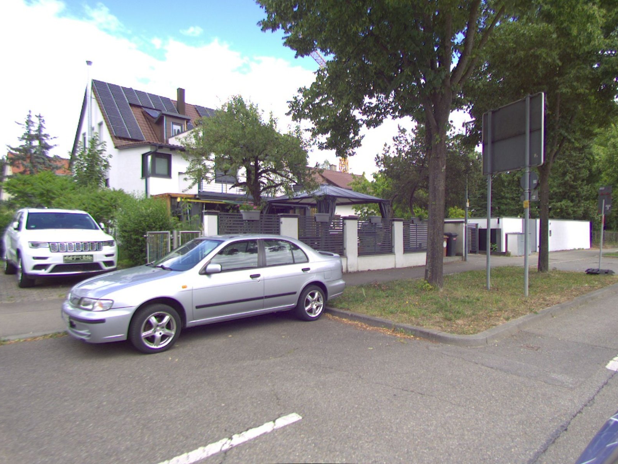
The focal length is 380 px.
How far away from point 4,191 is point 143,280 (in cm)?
1279

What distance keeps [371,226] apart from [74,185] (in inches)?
461

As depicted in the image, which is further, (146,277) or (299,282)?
(299,282)

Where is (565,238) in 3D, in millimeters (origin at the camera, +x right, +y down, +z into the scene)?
(19021, 453, 28158)

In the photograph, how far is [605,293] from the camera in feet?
29.4

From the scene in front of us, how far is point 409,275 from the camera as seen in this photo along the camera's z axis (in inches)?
445

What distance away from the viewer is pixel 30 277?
27.4ft

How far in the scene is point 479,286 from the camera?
9.00m

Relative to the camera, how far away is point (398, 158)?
15.9m

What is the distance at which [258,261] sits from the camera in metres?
5.77

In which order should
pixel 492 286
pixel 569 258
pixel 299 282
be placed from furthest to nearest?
pixel 569 258 → pixel 492 286 → pixel 299 282

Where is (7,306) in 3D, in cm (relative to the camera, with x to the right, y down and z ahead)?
(-506, 121, 652)

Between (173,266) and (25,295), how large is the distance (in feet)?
14.2

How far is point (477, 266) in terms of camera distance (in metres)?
14.4

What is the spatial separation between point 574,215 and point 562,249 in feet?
26.8

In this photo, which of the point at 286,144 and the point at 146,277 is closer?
the point at 146,277

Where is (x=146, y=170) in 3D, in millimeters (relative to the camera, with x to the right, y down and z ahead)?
(-8018, -2935, 19026)

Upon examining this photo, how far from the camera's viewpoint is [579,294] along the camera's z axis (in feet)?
27.5

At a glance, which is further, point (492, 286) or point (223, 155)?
point (223, 155)

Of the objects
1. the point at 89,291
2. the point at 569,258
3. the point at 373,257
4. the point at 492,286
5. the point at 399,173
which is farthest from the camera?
the point at 569,258

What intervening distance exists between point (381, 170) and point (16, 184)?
13923 millimetres

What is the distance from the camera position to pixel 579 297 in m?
7.89

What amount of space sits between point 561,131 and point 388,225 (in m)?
6.06
